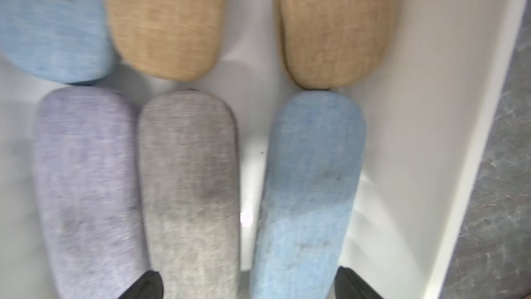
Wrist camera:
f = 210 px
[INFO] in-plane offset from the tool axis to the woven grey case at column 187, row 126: 1.4 inches left, then 2.1 inches up
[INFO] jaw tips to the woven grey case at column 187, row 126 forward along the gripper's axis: 1.8 inches
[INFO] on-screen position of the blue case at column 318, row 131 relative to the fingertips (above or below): above
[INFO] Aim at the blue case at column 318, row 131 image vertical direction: up
